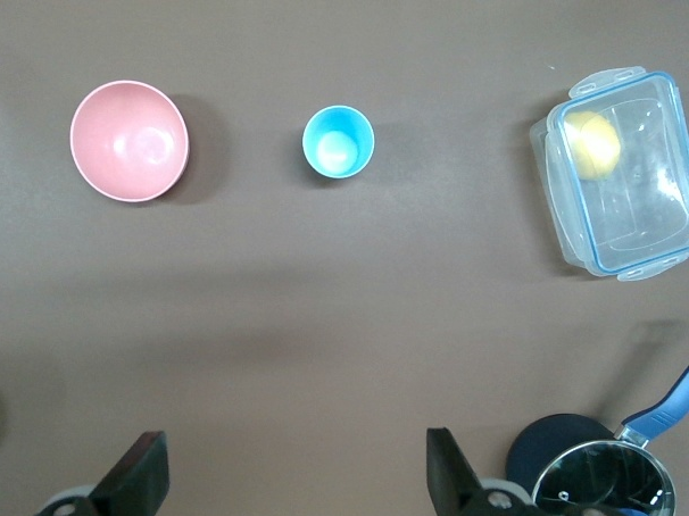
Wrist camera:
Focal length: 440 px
How far is the blue bowl at (339, 141) from the end effector fingertips?
=> 44.2 centimeters.
